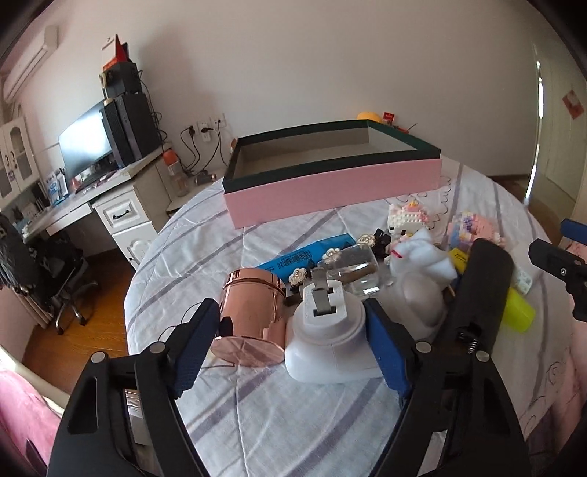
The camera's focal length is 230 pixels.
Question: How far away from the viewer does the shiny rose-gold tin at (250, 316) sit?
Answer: 11.7 centimetres

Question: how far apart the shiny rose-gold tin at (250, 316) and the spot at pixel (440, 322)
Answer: 11.5 centimetres

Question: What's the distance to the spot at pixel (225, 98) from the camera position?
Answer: 107.4 centimetres

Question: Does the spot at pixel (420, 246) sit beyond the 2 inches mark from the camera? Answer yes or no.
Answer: yes

